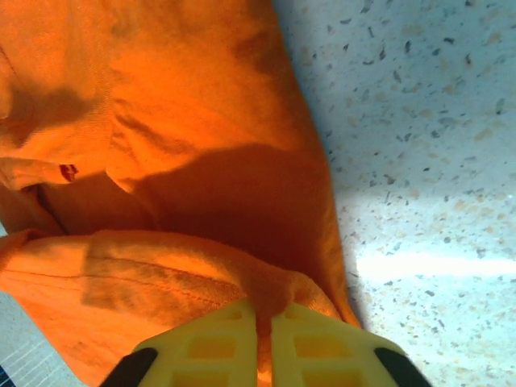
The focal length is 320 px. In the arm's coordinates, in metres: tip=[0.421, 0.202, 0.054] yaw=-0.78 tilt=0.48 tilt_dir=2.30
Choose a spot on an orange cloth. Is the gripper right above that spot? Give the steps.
Orange cloth: at (165, 187)
Going straight down, the gripper lands at: (303, 254)
Gap right in the picture: about -0.063 m
Gap up in the picture: about 0.017 m
Picture right, in the arm's axes = (cos(yaw), sin(yaw)) = (cos(-0.78), sin(-0.78)) = (0.711, -0.703)
Picture up, in the arm's axes = (-sin(yaw), cos(yaw)) = (0.703, 0.711)
Move = gap right * picture right + gap up * picture up = -0.063 * (0.711, -0.703) + 0.017 * (0.703, 0.711) = (-0.033, 0.056) m
Target = tip + move = (0.421, 0.202) + (-0.033, 0.056) = (0.388, 0.258) m
Length of the move = sqrt((-0.033)^2 + 0.056^2) = 0.065 m
Lined up (within 0.02 m)? 0.065 >= 0.02, so no
